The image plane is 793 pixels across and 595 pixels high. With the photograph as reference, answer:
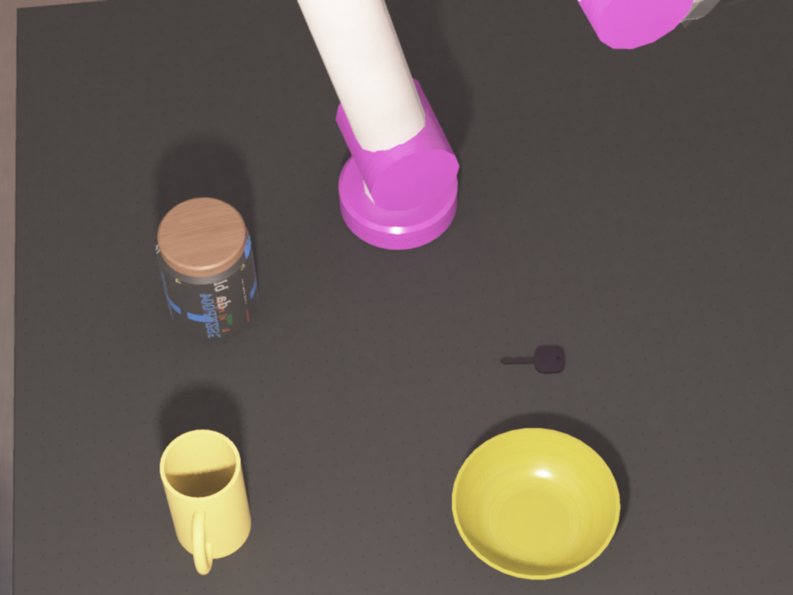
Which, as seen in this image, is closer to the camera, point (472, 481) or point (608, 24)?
point (608, 24)

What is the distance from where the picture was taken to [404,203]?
70.15 inches

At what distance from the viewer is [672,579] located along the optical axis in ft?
5.40

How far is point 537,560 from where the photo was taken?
5.423 ft

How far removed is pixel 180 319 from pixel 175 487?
0.19 metres

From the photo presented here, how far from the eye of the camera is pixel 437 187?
178.0cm

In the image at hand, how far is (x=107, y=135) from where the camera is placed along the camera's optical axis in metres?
1.92

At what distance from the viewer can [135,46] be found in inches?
77.80

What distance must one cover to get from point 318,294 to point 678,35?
0.48m

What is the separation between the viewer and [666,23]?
157.1 cm

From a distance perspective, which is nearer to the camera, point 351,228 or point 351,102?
point 351,102

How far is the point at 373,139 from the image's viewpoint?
5.645ft

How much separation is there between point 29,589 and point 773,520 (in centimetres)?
64.6

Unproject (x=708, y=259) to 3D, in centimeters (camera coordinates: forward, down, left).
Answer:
(182.2, -3.6, -29.6)

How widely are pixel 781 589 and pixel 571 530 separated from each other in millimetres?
185

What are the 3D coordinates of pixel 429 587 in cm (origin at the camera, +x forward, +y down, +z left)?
(164.6, 24.8, -2.8)

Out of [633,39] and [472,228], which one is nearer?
[633,39]

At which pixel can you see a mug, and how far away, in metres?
(204, 476), 1.671 metres

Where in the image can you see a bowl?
[536, 503]
